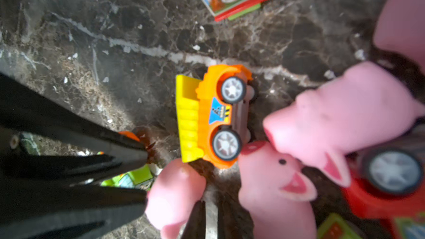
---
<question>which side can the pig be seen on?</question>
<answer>Right</answer>
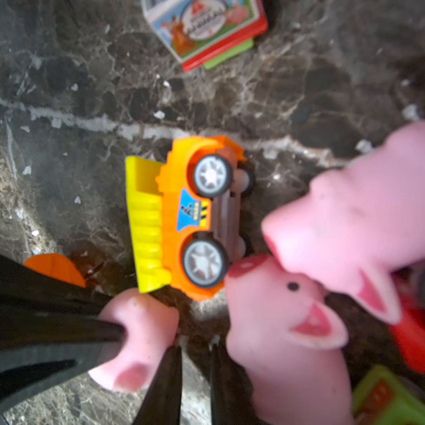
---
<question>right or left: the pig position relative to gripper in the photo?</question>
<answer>Left</answer>
